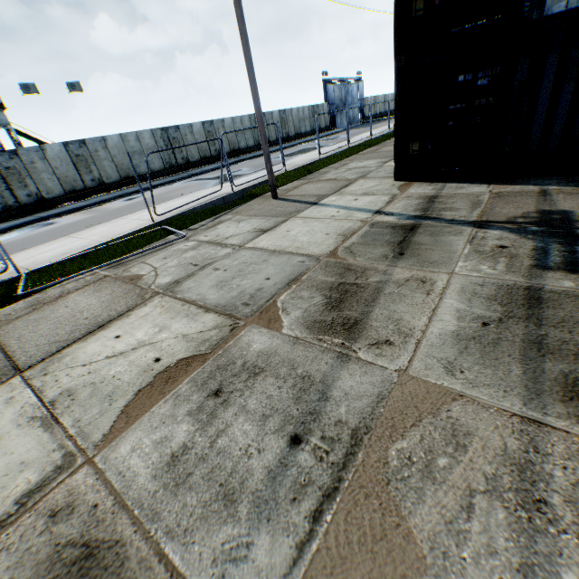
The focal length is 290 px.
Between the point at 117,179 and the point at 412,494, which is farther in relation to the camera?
the point at 117,179

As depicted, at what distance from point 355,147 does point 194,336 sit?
18320 millimetres

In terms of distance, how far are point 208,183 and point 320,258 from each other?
14608mm

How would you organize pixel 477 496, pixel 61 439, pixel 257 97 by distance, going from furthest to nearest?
1. pixel 257 97
2. pixel 61 439
3. pixel 477 496

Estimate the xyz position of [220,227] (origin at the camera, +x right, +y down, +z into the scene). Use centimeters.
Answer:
(-186, -166, 777)

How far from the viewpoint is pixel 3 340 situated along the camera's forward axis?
4418mm

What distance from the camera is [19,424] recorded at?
2867 mm

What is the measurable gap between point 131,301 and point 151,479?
3.32m

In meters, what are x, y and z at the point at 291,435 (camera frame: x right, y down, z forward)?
(0.02, 1.15, 2.27)

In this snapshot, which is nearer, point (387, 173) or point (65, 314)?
point (65, 314)

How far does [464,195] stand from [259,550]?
7.34 m

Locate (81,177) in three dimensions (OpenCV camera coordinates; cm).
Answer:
(-1360, -732, 1897)

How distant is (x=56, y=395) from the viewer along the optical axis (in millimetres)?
3139

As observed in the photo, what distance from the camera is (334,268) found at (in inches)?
181

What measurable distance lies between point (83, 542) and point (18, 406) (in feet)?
6.60

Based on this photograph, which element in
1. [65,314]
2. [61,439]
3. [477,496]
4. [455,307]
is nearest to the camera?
[477,496]

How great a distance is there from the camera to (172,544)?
70.4 inches

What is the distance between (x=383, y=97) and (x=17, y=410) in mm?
65273

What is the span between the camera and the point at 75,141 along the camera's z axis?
18375 millimetres

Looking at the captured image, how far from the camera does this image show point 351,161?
1370 cm

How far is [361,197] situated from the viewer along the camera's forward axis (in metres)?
7.91

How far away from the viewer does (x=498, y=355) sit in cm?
259

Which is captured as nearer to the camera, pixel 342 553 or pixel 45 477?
pixel 342 553
